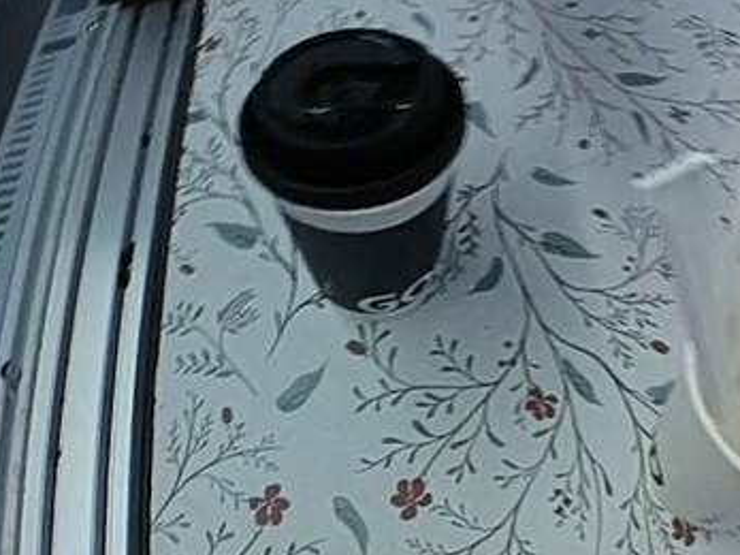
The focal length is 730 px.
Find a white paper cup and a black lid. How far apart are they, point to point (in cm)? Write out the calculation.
White paper cup: at (713, 466), depth ≈ 23.0 cm
Black lid: at (352, 120), depth ≈ 25.2 cm
Difference across the image ≈ 17.2 cm
Depth difference = 25.2 − 23.0 = 2.2 cm
Straight-line distance = √(difference across the image² + depth difference²) = √(17.2² + 2.2²) = 17.3 cm
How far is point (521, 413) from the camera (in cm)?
32.9
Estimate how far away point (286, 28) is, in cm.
47.0
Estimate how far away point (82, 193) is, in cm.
39.6
